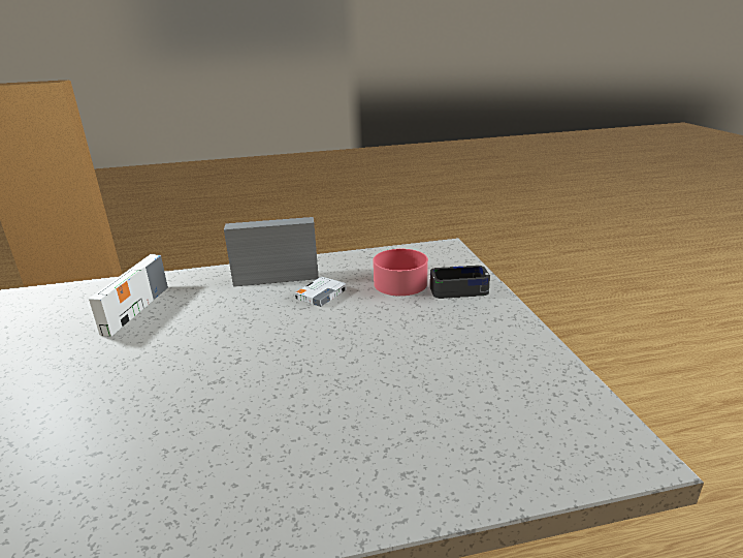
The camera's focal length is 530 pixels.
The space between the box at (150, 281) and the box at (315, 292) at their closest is 213 millimeters.
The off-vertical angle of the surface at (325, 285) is 90 degrees.
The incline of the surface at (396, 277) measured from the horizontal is 90 degrees.
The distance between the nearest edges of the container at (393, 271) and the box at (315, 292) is 43 millimeters.
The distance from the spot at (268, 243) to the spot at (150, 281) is 182 millimeters.
